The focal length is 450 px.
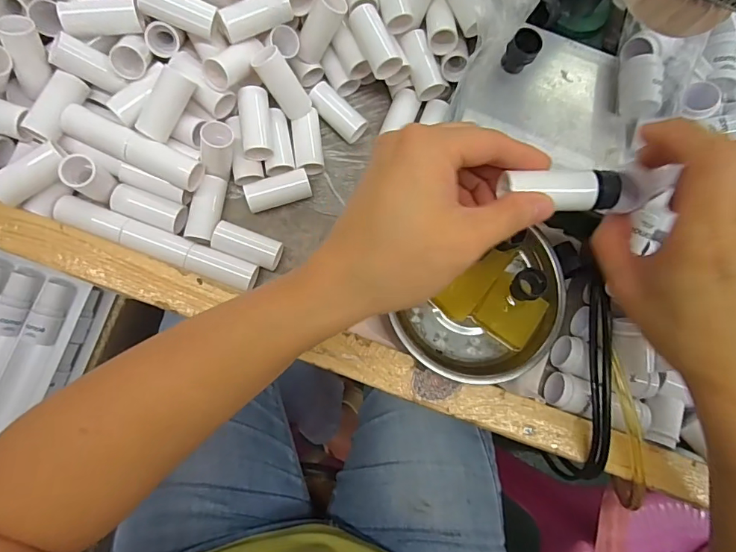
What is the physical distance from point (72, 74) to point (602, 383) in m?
0.404

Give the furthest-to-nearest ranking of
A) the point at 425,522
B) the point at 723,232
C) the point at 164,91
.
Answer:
1. the point at 425,522
2. the point at 164,91
3. the point at 723,232

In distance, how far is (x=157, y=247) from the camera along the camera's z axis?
297mm

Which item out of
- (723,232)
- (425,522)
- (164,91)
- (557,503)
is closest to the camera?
(723,232)

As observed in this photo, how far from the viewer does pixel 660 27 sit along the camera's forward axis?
7.92 inches

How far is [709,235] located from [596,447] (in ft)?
0.552

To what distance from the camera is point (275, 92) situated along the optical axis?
314 millimetres

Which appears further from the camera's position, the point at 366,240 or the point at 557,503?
the point at 557,503

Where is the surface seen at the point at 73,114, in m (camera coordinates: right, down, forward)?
(-0.190, -0.104, 0.289)

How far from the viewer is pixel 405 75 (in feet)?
1.089

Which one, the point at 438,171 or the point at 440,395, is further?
the point at 440,395

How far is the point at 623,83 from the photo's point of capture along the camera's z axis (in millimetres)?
312

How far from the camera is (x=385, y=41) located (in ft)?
0.991

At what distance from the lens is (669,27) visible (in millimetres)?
200

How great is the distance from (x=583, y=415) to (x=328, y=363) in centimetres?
17.9

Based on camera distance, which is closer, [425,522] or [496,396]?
[496,396]

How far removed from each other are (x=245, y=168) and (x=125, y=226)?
0.088 m

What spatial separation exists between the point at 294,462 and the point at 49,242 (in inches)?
12.22

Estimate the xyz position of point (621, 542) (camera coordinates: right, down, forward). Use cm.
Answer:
(30.4, 32.0, 53.7)

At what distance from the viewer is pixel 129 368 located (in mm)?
214

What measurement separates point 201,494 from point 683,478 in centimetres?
38.1

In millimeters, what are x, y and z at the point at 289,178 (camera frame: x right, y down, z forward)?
(-55, -69, 317)

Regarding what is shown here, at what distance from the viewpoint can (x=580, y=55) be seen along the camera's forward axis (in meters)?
0.327
